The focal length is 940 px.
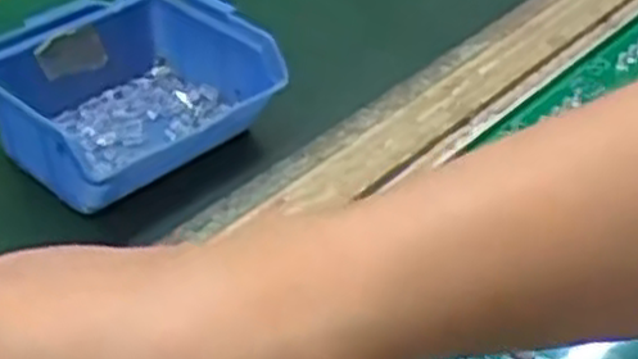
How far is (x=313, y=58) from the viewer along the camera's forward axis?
70.5 centimetres

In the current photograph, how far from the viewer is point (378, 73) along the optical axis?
0.694 meters

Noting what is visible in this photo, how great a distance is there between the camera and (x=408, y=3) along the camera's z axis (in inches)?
25.64

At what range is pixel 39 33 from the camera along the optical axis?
416mm

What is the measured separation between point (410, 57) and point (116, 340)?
0.500 metres

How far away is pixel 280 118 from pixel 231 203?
0.353m

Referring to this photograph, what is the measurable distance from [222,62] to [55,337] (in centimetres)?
23.6

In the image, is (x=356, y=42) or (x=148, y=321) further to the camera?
(x=356, y=42)

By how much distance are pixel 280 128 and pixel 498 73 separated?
291mm

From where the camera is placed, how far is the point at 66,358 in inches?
8.11

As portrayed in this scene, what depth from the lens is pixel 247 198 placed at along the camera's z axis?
0.383 m

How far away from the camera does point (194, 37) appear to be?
435 millimetres

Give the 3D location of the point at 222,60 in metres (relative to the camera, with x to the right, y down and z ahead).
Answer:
(-0.043, -0.054, 0.427)

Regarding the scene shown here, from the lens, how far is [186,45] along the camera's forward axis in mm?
445

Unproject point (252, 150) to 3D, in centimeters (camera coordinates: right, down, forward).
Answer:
(-3.0, -1.3, 43.0)

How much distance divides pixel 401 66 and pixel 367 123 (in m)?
0.271

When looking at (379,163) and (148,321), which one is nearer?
(148,321)

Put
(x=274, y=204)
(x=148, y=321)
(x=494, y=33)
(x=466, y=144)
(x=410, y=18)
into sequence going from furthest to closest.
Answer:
1. (x=410, y=18)
2. (x=494, y=33)
3. (x=466, y=144)
4. (x=274, y=204)
5. (x=148, y=321)

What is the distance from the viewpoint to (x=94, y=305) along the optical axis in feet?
0.705

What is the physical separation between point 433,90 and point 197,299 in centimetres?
25.3

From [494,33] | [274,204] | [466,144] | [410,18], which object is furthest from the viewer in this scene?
[410,18]

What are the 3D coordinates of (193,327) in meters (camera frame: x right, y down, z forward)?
(-0.028, 0.033, 0.210)

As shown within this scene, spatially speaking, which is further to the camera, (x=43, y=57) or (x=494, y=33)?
(x=494, y=33)
